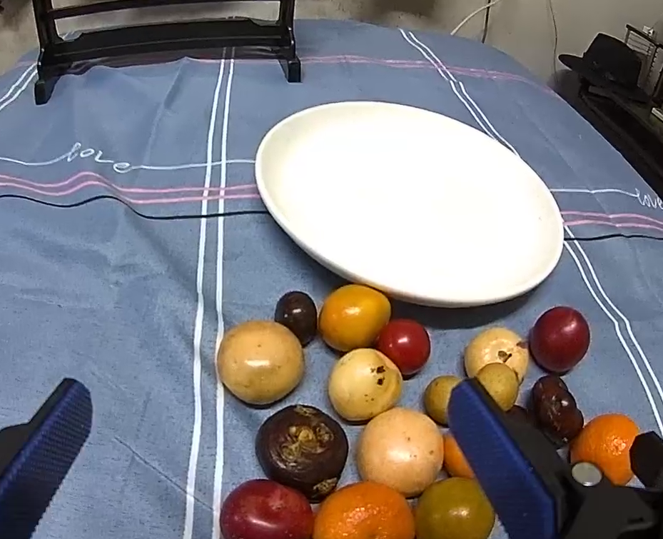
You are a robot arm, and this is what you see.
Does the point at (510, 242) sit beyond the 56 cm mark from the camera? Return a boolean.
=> False
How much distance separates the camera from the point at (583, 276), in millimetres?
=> About 329 mm from the camera.
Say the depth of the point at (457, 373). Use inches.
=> Close to 10 in.
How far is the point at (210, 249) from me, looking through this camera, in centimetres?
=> 30 cm.
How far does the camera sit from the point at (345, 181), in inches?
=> Close to 14 in.
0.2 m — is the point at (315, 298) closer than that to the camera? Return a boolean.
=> False
